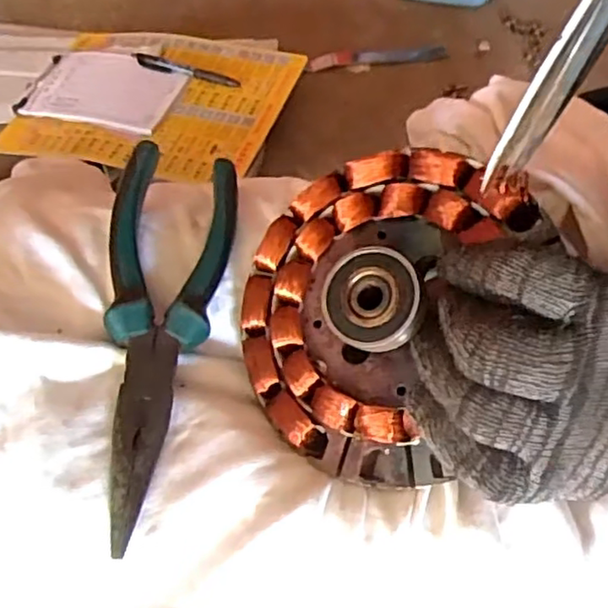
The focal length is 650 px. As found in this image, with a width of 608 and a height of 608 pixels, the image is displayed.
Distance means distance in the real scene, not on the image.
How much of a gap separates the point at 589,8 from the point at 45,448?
0.24 m

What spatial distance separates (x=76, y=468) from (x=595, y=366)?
191 millimetres

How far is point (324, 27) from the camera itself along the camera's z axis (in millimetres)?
923

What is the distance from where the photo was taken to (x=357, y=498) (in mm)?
263

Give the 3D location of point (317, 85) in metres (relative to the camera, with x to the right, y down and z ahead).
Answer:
(0.019, -0.299, 0.885)

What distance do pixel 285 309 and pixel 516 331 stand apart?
11.3 centimetres

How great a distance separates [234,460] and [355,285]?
8.6cm

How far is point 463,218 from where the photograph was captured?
26.4 centimetres

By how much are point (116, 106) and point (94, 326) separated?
49.6cm

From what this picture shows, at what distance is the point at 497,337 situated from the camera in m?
0.20

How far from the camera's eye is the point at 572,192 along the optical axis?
0.28m

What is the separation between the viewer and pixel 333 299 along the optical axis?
25.4 centimetres

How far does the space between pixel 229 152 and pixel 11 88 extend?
349 millimetres

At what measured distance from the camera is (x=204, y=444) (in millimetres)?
263

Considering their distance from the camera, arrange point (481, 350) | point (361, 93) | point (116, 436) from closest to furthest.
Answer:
1. point (481, 350)
2. point (116, 436)
3. point (361, 93)

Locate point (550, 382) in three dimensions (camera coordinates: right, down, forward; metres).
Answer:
(0.079, 0.025, 0.206)

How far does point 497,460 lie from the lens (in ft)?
0.73

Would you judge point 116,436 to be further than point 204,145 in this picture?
No

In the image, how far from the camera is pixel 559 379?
8.12 inches

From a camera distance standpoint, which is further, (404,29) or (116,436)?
(404,29)

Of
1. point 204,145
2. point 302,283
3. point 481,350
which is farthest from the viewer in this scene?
point 204,145

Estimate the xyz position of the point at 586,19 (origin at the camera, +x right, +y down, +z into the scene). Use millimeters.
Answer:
(91, -92, 208)

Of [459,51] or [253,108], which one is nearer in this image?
[253,108]
